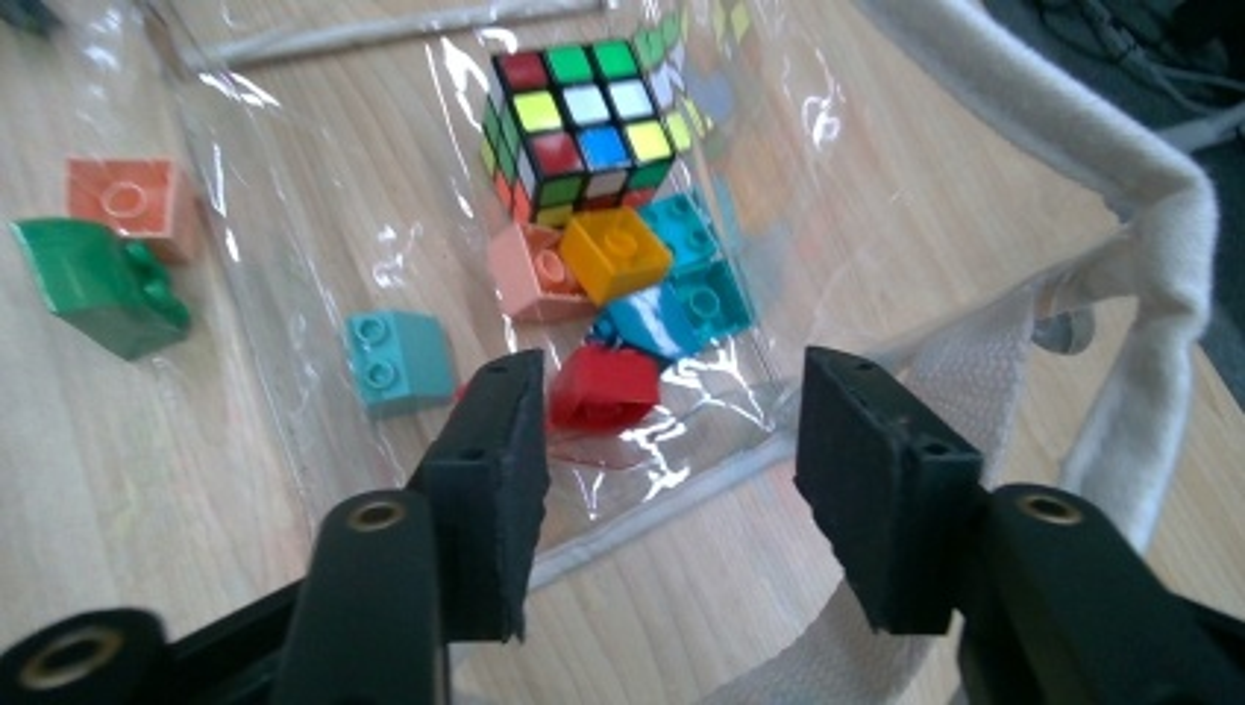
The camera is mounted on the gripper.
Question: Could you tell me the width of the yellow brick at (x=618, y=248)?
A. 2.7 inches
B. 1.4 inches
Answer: B

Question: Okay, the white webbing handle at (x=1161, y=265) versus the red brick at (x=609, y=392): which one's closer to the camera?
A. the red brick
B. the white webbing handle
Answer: B

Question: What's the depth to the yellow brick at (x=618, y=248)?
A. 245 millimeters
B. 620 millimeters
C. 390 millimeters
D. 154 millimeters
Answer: A

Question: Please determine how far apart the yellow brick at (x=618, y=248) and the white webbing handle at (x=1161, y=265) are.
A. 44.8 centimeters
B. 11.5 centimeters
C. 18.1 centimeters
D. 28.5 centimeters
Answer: C

